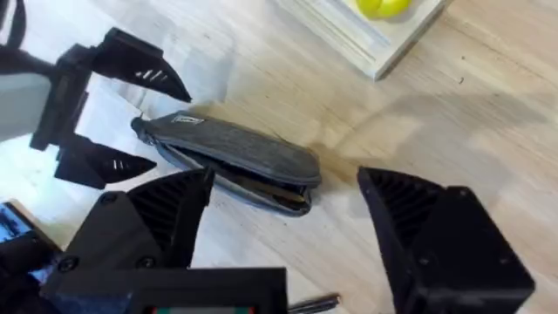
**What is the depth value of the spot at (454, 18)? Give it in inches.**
14.1 in

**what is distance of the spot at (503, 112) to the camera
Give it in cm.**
35.3 cm

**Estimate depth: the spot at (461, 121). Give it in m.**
0.365 m

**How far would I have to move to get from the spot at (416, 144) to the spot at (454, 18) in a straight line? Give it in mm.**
147 mm

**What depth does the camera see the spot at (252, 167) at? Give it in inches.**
13.1 in

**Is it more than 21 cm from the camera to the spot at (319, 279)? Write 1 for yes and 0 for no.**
1

